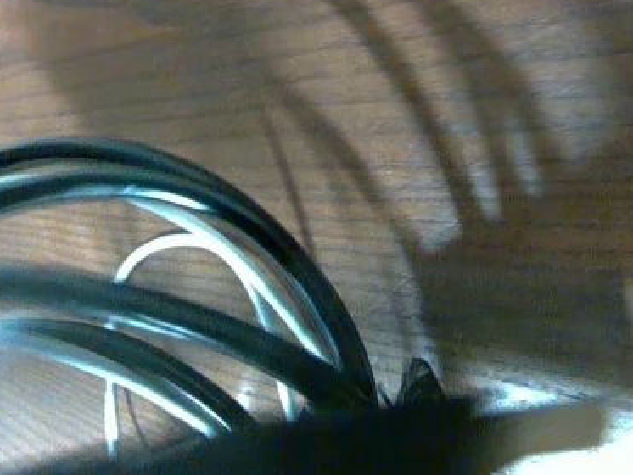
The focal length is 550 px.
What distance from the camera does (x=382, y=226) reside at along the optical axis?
0.355 feet

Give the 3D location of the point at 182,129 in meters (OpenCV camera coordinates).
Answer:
(-0.033, -0.027, 0.138)

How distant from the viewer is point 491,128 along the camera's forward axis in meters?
0.090

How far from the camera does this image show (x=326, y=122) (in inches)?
4.36

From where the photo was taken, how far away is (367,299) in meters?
0.114

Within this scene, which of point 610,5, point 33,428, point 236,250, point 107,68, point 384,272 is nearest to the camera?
point 610,5

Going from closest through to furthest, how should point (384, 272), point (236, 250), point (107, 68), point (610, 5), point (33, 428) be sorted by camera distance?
point (610, 5) → point (384, 272) → point (236, 250) → point (107, 68) → point (33, 428)

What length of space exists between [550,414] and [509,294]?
2.3 cm

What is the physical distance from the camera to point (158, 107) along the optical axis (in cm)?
14.2

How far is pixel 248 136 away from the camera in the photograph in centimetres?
12.5

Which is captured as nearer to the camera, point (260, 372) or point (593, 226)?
point (593, 226)

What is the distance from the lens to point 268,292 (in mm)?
127

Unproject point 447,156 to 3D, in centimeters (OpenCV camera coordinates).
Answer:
(2.3, -1.4, 9.6)

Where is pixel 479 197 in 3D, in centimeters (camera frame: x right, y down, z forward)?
(2.9, -0.7, 9.4)

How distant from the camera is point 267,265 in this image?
12.6cm

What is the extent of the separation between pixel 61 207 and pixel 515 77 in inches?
5.64

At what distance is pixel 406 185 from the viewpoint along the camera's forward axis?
10.3cm

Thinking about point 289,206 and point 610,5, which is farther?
point 289,206

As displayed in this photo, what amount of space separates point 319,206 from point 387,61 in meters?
0.033

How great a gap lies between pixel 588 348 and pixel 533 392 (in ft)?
0.045

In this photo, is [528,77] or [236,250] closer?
[528,77]

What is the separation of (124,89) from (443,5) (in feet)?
0.303

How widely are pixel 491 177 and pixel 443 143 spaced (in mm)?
11
